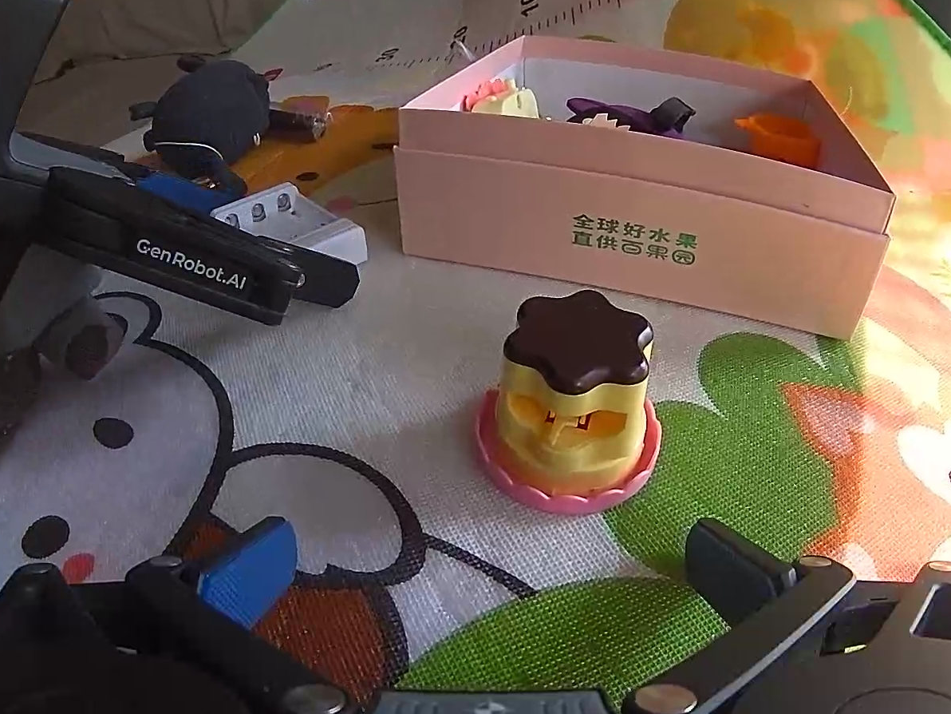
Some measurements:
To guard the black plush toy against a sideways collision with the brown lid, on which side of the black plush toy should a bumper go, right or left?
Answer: right
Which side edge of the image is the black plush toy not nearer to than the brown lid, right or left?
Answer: right
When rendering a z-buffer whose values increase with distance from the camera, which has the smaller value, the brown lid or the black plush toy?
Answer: the brown lid
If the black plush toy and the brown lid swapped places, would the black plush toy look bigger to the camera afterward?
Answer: yes
